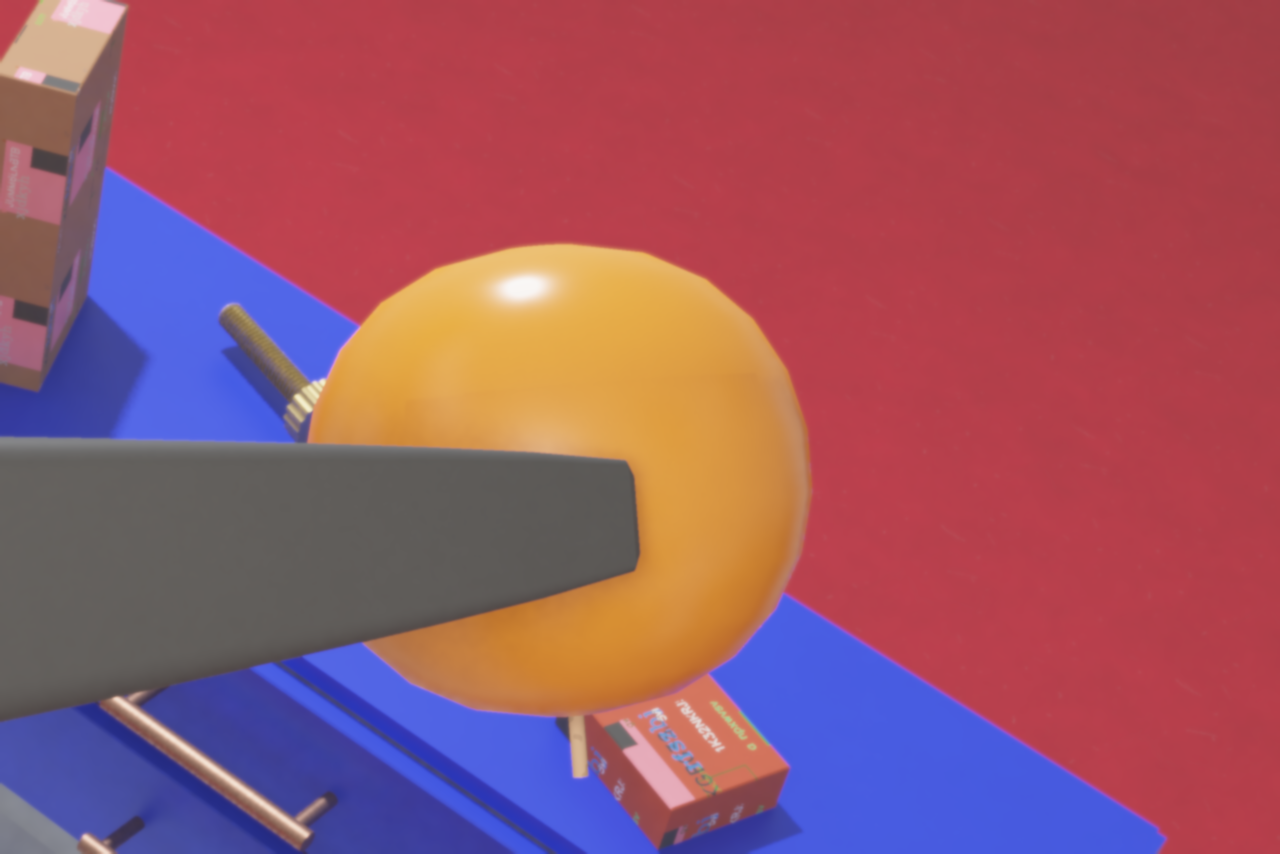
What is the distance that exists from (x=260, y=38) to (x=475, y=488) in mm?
2419

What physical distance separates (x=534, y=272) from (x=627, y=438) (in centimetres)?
3.2

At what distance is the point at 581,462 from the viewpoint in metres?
0.364

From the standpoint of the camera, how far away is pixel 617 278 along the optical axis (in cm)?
39.1

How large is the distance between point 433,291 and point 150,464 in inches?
3.20

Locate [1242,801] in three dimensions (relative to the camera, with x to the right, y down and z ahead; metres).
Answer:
(0.492, 0.306, 2.135)

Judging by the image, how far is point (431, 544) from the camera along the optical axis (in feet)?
1.138

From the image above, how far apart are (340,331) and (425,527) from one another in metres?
1.116

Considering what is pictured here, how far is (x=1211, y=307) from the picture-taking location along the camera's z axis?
2742 mm

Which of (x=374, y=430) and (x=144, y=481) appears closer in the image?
(x=144, y=481)

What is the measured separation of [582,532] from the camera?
36.3cm

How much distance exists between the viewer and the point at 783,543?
15.65 inches

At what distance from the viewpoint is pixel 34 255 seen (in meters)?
1.297

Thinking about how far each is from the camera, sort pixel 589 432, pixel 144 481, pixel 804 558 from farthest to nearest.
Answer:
1. pixel 804 558
2. pixel 589 432
3. pixel 144 481

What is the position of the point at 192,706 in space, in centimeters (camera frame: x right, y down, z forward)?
(-22.0, 13.7, 128.5)

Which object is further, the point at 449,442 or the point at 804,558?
the point at 804,558

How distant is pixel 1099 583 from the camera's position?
2.320 metres

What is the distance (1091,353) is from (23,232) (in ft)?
5.006

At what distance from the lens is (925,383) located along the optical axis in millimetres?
2502

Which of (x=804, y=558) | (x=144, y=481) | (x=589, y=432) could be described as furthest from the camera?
(x=804, y=558)

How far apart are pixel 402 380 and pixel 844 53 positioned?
2652mm

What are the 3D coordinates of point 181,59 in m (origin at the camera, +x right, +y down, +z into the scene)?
(-0.463, -0.371, 2.637)
